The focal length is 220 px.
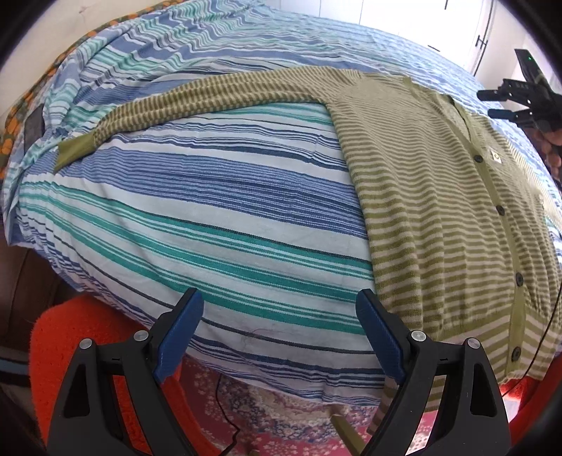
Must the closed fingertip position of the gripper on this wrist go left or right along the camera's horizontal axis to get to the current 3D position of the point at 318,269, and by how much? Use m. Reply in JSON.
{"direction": "right", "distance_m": 0.025}

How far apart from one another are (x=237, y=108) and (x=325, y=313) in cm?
24.0

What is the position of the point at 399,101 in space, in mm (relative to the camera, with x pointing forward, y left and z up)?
(262, -194, 210)

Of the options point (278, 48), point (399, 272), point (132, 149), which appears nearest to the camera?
point (399, 272)

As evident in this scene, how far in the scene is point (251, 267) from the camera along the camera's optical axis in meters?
0.132

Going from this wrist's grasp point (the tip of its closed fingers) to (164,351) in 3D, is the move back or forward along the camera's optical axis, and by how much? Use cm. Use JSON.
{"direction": "back", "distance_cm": 6.7}

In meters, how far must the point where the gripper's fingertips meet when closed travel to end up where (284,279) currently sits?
0.007

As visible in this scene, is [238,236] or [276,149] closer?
[238,236]

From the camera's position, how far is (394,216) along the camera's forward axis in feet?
0.460

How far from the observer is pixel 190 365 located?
0.481 m

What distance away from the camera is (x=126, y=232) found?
13.7 cm

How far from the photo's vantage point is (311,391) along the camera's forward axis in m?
0.122

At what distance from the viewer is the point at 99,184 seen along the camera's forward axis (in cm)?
16.1

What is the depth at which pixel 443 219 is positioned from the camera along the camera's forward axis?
147 mm

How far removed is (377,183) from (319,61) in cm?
37.4

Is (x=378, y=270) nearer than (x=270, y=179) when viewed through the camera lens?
Yes

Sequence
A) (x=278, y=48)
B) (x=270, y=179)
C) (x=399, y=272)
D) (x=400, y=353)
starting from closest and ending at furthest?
(x=400, y=353), (x=399, y=272), (x=270, y=179), (x=278, y=48)

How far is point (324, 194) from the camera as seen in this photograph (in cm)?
15.7

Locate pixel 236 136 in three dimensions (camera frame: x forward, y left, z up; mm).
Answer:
(196, 41, 94)

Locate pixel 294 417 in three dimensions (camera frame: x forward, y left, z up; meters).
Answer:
(0.421, -0.043, -0.496)

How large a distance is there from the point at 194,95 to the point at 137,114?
0.083 m

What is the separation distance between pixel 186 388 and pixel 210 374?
8.7cm

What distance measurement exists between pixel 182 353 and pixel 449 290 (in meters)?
0.173

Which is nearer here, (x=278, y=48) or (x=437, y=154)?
(x=437, y=154)

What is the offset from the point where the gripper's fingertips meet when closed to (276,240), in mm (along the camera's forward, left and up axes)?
(10, 1, 30)

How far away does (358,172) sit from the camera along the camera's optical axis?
0.543ft

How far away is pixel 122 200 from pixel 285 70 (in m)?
0.323
